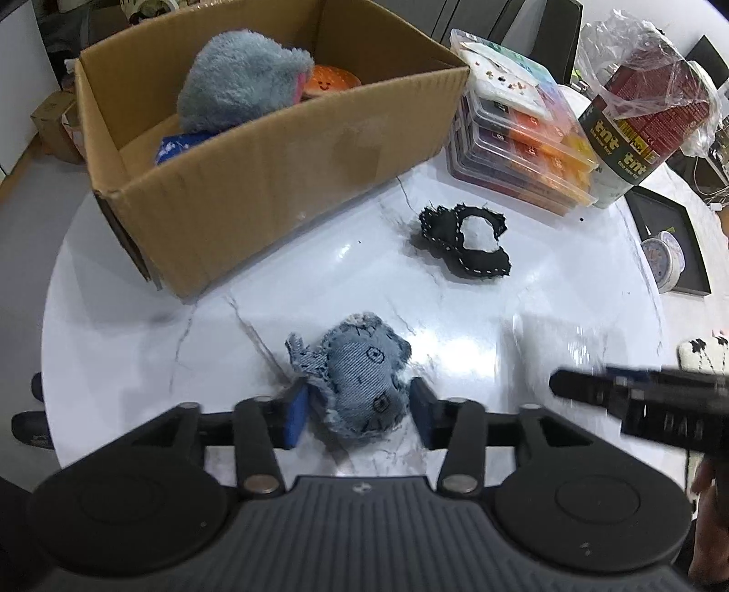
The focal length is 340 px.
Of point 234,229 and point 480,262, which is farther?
point 480,262

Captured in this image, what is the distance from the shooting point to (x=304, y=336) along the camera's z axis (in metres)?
0.18

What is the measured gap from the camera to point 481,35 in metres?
1.19

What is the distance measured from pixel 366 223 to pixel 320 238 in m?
0.03

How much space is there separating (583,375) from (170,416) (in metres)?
0.18

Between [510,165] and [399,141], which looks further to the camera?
[510,165]

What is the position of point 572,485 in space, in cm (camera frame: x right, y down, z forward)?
(4.1, 3.6, 5.0)

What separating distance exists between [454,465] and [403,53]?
0.773ft

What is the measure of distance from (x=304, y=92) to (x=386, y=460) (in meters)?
0.24

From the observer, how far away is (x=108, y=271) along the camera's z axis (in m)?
0.17

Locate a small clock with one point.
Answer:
[663, 264]

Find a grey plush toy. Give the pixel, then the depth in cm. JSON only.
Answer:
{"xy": [237, 87], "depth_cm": 14.7}

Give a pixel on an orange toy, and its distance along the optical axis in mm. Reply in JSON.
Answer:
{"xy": [328, 82], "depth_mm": 205}

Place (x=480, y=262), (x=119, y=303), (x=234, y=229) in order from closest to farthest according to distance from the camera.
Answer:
(x=234, y=229) → (x=119, y=303) → (x=480, y=262)

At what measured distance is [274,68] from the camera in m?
0.15

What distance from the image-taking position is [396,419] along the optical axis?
0.477 feet

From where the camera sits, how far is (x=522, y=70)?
0.811 feet

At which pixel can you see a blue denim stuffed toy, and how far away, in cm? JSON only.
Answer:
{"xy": [360, 378], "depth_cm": 14.7}

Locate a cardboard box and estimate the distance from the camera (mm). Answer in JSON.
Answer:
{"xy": [274, 182], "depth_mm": 136}

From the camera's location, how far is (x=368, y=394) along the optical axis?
14.4 centimetres

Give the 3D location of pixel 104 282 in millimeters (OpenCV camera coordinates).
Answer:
(-160, -14, 167)

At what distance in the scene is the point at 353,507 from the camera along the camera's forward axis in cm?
5.2
